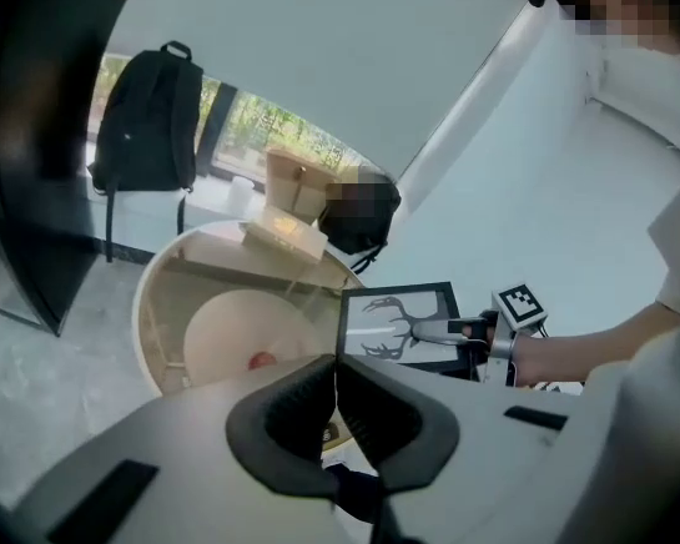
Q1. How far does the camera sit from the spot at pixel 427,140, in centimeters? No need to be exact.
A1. Approx. 85 cm.

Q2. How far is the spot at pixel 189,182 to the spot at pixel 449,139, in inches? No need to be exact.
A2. Approx. 47 in.

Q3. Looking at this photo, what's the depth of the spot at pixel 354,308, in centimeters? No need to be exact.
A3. Approx. 34 cm.

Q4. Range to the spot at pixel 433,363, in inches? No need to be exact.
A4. Approx. 10 in.

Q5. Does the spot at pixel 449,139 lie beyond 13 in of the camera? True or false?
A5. True.

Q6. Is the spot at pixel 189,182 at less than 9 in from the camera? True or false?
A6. False.

